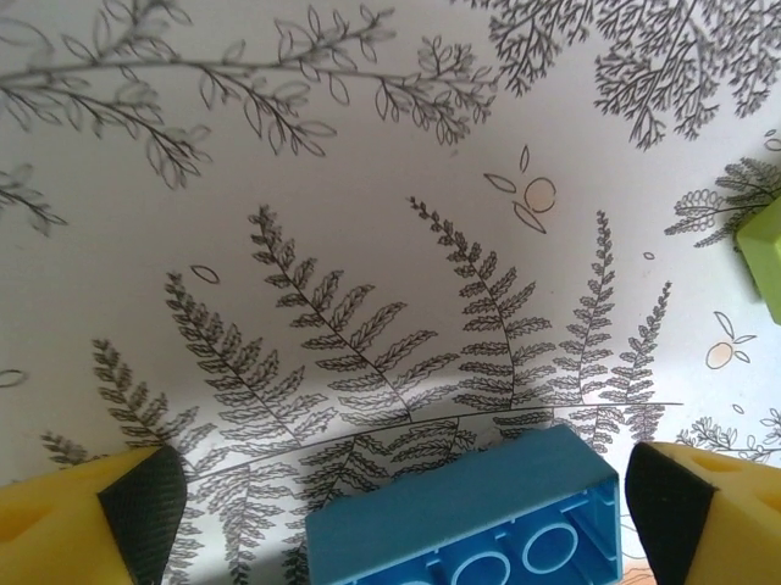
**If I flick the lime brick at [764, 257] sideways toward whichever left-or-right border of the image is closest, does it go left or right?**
right

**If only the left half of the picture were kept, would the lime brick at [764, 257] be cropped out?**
yes

